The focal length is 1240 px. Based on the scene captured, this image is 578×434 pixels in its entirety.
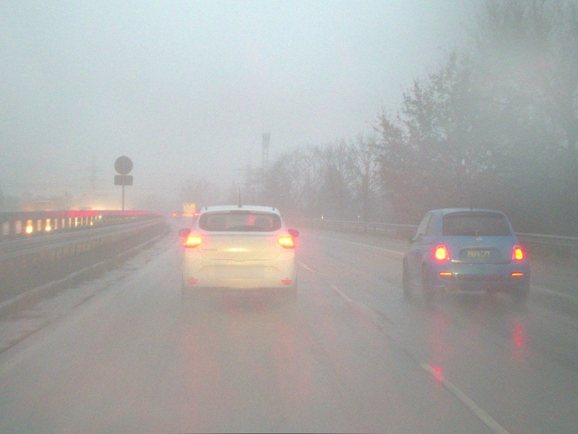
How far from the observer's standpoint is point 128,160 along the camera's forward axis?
50.3 meters

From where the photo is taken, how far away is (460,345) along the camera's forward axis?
58.6ft

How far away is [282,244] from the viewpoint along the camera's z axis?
17160 mm

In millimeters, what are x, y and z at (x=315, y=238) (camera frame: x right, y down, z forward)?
(373, 303, 17205)

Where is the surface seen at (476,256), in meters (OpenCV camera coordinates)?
(2.71, 0.57, 17.97)

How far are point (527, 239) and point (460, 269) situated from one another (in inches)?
42.5

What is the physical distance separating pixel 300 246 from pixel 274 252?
1.34ft

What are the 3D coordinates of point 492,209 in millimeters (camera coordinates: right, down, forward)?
(2969, -101, 18114)

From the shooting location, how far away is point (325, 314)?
1698cm

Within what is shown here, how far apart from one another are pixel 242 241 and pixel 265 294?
0.78 meters

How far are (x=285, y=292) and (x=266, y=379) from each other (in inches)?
47.7

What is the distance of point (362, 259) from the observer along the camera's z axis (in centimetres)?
1811

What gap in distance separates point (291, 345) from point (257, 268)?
45.1 inches

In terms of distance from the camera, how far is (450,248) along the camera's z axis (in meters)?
18.1

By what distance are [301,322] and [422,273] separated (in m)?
2.14

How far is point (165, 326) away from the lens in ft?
55.6

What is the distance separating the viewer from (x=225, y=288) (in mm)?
17057

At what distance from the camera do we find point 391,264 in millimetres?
18085
